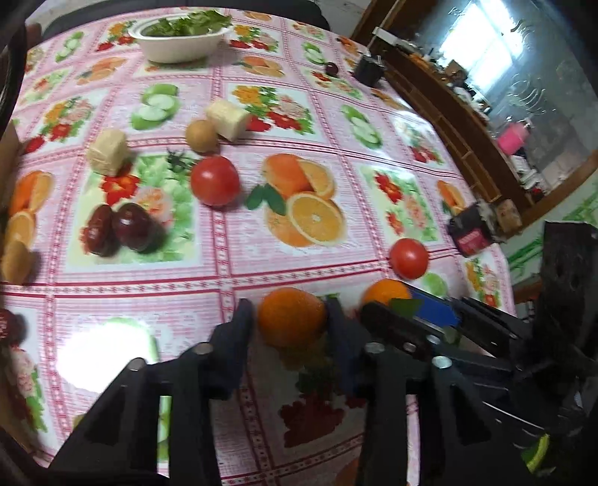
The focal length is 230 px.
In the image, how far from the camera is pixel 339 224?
178 mm

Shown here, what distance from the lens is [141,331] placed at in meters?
0.102

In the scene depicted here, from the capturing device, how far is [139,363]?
0.212ft

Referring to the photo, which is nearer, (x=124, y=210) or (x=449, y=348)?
(x=449, y=348)

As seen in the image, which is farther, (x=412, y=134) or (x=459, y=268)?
(x=412, y=134)

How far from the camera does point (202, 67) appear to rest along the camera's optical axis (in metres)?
0.220

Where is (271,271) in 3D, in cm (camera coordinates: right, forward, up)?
(-1.0, 14.4, -1.6)

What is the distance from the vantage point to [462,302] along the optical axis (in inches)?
5.27

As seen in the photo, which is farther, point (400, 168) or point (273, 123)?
point (400, 168)

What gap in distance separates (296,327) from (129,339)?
0.092m

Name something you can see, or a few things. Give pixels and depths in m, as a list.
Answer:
- plain orange [292, 318]: 0.103 m
- small brown fruit [202, 131]: 0.151 m

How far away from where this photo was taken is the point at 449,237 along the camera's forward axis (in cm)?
23.1

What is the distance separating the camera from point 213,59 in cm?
23.7

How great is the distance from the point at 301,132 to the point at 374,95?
0.824ft

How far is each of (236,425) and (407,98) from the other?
3.931 feet

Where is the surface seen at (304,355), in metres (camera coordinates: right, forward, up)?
(0.010, 0.126, -0.065)

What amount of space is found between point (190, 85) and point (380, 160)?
9.35 inches

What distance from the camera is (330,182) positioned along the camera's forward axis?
195mm
